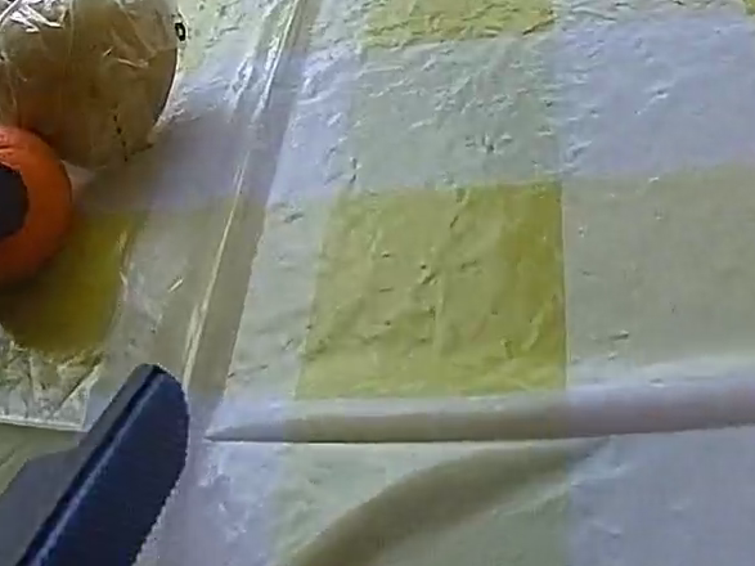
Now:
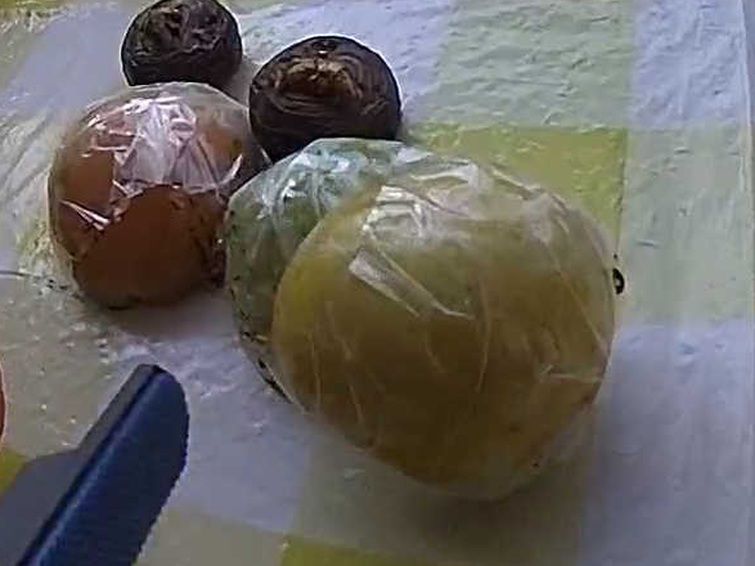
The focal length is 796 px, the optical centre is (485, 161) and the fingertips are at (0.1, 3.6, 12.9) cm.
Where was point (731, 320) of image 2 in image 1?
[271, 56]
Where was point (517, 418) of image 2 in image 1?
[94, 83]
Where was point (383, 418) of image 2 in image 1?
[24, 93]
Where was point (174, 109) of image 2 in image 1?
out of view
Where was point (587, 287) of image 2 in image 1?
[139, 16]
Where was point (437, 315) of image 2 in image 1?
[46, 27]
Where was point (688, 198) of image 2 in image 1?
out of view
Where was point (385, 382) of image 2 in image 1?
[22, 72]
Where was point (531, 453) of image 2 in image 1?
[110, 111]
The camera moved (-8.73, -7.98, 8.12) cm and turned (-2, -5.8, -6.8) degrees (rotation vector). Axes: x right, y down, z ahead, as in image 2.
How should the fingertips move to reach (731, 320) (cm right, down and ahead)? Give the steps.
Same point in image 1: (271, 56)
Lens distortion: small
With the camera's turn undone = (271, 56) rotated by (2, 5.8, 6.8) degrees = (369, 11)
Disparity in x = 369 - 731 = -362 px
Pixels from centre = 369 - 485 = -116 px
Depth = (focal length × move right - pixels from centre × move ahead) / disparity = (796 × (-8.73) - (-116) × 8.12) / (-362) = (-6949.08 - (-941.92)) / (-362) = -6007.16 / (-362) = 16.6 cm
Right of the camera ≈ 5.4 cm
Down from the camera ≈ 3.5 cm
Offset = (right, down, depth) - fingertips = (5.4, 3.5, 16.6) - (0.1, 3.6, 12.9) = (5.3, -0.1, 3.7) cm
Between the fingers? no
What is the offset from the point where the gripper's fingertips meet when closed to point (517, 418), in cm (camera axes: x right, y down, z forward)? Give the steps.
Same point in image 1: (94, 83)
Lens distortion: noticeable, but triangulation still works here
With the camera's turn undone = (94, 83) rotated by (2, 5.8, 6.8) degrees = (201, 19)
Disparity in y = 19 - 418 = -399 px
Pixels from centre = 19 - 161 = -142 px
Depth = (focal length × move down - pixels from centre × move ahead) / disparity = (796 × (-7.98) - (-142) × 8.12) / (-399) = (-6352.08 - (-1153.04)) / (-399) = -5199.04 / (-399) = 13.0 cm
Right of the camera ≈ 0.5 cm
Down from the camera ≈ 4.4 cm
Offset = (right, down, depth) - fingertips = (0.5, 4.4, 13.0) - (0.1, 3.6, 12.9) = (0.4, 0.8, 0.1) cm
Between the fingers? yes
